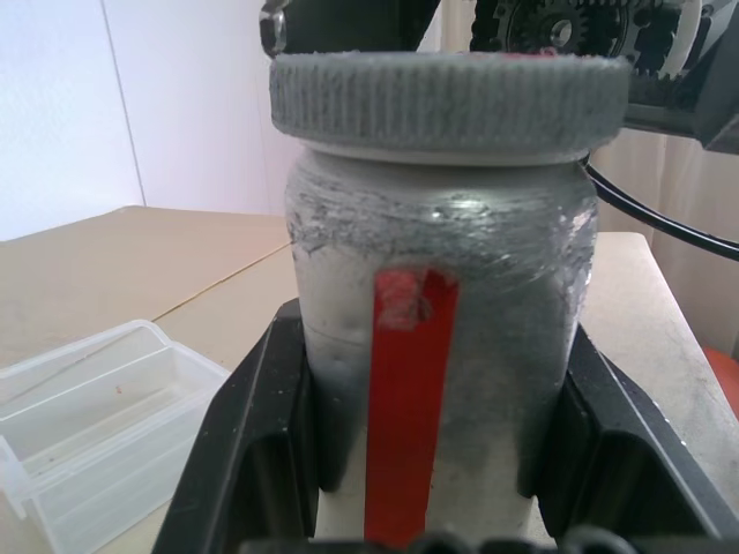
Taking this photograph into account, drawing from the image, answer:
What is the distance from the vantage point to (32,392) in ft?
0.781

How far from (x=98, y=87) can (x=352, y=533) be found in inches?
35.75

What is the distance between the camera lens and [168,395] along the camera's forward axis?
0.897 ft

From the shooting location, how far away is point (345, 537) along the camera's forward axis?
76mm

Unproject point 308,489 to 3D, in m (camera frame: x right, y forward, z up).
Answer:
(-0.009, 0.066, -0.031)

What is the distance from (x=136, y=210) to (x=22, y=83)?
24.3 cm

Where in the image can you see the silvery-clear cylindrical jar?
[439, 347]

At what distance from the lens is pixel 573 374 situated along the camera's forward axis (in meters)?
0.066

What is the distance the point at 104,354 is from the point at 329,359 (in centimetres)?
25.4

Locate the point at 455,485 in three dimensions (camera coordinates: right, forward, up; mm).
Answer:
(12, 66, -30)

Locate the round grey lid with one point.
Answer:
[450, 103]

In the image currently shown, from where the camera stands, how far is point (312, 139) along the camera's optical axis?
5.7cm

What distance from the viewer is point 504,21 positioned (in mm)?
120

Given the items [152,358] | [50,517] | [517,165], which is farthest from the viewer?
[152,358]

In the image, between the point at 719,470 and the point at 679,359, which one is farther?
the point at 679,359

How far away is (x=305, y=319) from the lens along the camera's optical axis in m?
0.066

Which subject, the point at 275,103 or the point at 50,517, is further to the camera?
the point at 50,517

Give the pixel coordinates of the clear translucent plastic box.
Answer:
(98, 417)

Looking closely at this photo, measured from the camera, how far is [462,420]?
0.061 meters

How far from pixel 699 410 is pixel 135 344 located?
0.328 meters
